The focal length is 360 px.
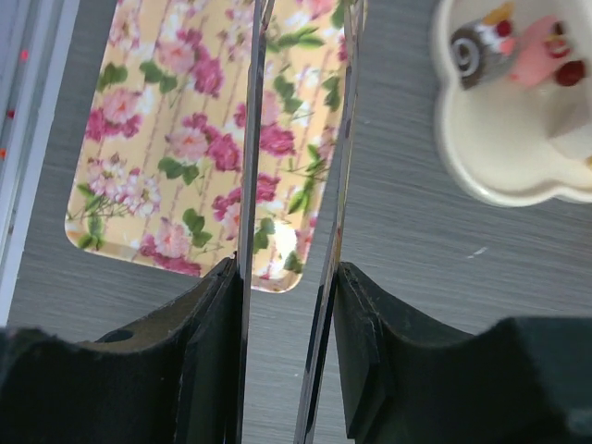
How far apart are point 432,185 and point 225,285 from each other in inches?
12.00

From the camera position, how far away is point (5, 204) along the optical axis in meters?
0.330

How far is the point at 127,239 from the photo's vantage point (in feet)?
1.076

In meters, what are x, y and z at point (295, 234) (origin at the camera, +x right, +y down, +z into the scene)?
(-0.001, 0.010, 0.346)

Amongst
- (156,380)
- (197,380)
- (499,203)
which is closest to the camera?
(156,380)

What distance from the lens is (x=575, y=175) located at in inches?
14.81

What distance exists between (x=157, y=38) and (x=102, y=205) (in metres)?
0.159

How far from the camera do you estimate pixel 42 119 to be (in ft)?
1.067

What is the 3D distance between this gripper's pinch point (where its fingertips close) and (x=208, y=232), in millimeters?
202

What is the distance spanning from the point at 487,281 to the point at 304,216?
0.205 metres

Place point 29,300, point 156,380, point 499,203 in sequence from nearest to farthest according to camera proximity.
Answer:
1. point 156,380
2. point 29,300
3. point 499,203

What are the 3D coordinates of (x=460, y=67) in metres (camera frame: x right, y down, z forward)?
(0.159, -0.153, 0.350)

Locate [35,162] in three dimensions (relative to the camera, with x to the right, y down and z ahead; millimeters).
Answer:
(-235, -56, 323)

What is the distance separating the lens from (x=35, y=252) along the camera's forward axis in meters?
0.322

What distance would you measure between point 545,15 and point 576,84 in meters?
0.077

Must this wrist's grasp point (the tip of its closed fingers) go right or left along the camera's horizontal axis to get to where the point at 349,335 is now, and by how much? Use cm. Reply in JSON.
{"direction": "right", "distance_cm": 1.9}

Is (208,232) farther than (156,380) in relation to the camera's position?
Yes

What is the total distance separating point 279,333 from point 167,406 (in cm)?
30.0

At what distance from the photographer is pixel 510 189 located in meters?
0.368

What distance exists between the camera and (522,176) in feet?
1.217

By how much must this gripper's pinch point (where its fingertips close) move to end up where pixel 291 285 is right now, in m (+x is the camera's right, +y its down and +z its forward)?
(-0.001, 0.038, 0.184)

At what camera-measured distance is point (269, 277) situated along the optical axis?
1.130 ft

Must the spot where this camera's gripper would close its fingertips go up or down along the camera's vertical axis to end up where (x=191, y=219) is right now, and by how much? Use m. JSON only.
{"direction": "up", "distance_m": 0.022}

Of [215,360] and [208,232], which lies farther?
[208,232]

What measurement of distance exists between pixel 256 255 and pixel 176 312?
0.254 meters

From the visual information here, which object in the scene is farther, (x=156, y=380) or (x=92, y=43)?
(x=92, y=43)

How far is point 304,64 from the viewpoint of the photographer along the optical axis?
1.121ft
